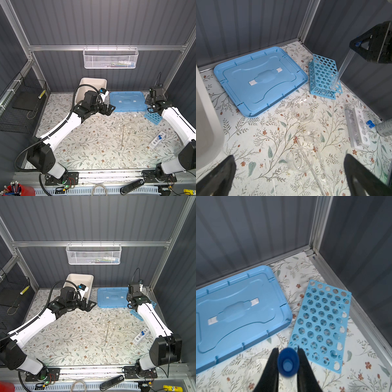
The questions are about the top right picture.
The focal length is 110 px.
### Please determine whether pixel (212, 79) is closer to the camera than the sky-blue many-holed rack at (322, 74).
Yes.

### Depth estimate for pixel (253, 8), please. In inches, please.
Somewhere near 15.9 inches.

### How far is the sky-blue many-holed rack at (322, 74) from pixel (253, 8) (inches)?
Just about 14.5 inches.

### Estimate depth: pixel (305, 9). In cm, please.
About 61.0 centimeters from the camera.

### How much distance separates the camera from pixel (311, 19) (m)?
It's about 0.652 meters away.

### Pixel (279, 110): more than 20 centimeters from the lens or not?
Yes.

